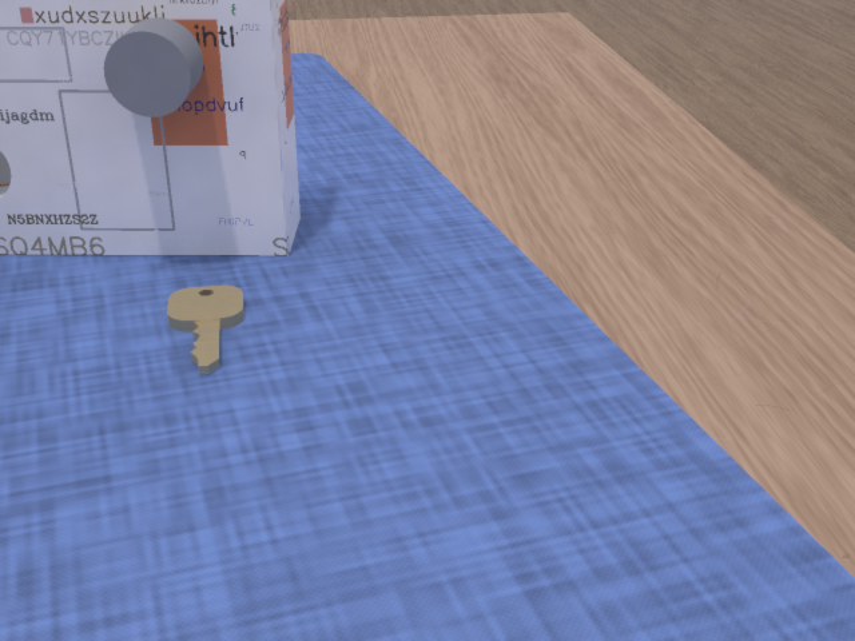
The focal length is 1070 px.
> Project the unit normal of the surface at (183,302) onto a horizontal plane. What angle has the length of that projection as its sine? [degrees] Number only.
0
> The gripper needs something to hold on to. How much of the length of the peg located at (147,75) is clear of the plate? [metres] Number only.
0.017
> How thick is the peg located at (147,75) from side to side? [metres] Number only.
0.023
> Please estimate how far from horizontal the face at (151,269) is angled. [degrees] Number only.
0
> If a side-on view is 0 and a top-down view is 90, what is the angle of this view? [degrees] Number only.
28
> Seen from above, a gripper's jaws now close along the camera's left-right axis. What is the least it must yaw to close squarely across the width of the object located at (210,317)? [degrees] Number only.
9
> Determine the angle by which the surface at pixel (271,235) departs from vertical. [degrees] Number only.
0
